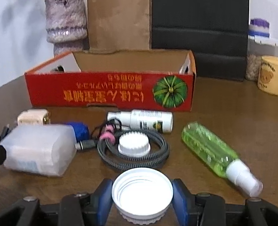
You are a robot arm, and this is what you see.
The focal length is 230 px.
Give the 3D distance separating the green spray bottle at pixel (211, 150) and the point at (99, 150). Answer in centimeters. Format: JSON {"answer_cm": 13.2}
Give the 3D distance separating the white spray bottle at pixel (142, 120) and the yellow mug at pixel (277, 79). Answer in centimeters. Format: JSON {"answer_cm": 36.1}
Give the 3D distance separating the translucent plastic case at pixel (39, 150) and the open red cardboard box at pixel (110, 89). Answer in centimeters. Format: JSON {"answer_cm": 19.6}
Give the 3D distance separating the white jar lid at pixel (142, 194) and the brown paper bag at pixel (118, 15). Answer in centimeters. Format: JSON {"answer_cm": 62.7}
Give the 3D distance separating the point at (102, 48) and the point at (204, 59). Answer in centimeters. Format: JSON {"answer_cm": 31.4}
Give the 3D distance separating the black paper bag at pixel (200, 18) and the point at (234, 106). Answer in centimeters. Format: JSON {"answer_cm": 26.2}
